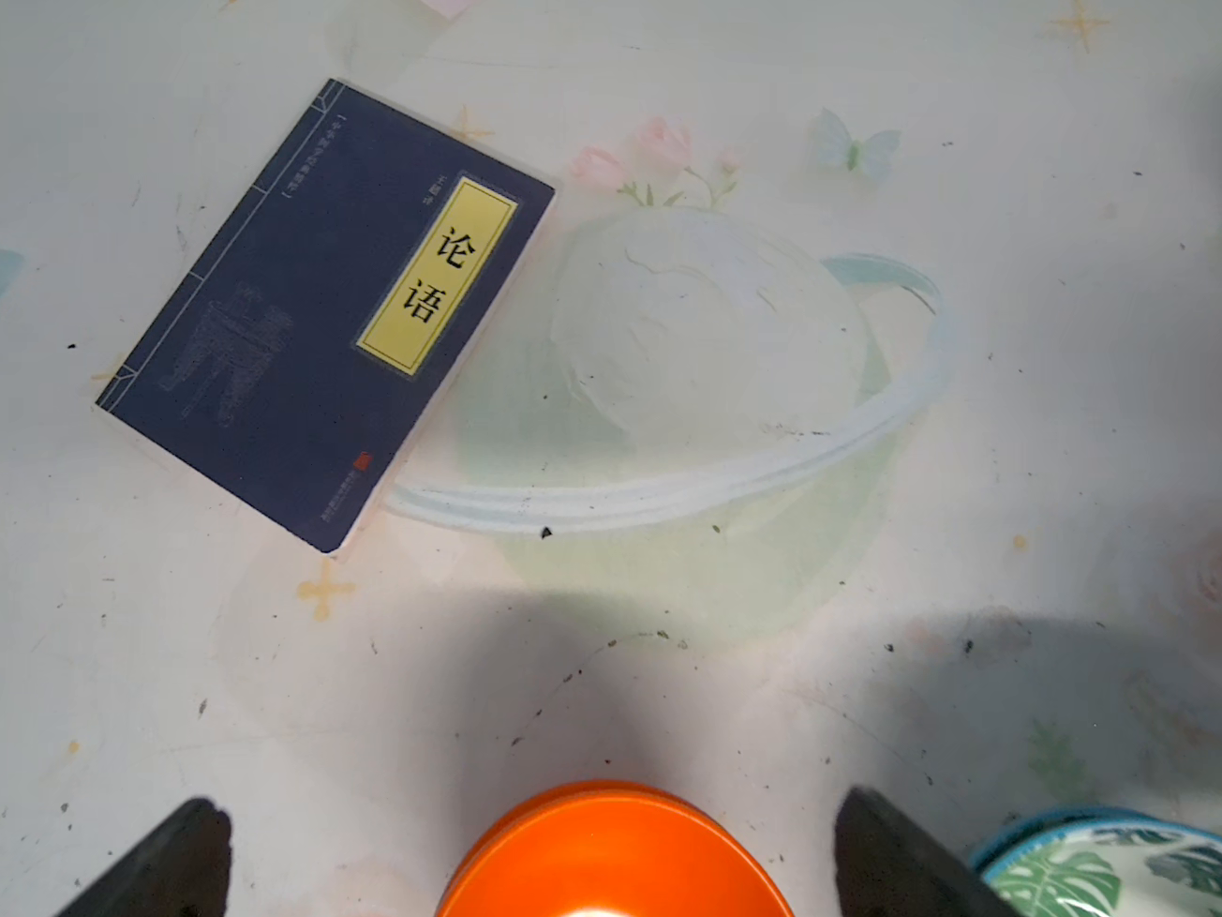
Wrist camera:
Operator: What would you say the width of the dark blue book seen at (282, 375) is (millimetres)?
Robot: About 127 mm
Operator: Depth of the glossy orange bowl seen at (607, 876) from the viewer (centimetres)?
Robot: About 21.4 cm
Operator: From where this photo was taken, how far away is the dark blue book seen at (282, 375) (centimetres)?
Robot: About 27.3 cm
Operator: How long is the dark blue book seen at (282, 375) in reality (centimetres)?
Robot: About 18.1 cm
